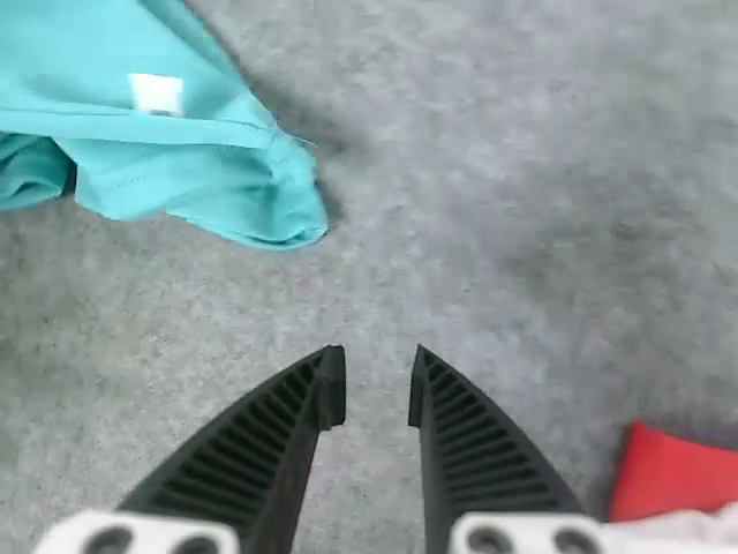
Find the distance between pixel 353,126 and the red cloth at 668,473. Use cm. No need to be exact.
roughly 21 centimeters
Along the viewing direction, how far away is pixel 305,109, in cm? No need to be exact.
roughly 23 centimeters
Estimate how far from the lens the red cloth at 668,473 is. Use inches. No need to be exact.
roughly 9 inches
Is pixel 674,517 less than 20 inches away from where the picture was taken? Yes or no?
yes
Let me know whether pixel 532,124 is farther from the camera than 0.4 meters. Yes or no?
no
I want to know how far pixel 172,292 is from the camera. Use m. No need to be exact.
roughly 0.23 meters
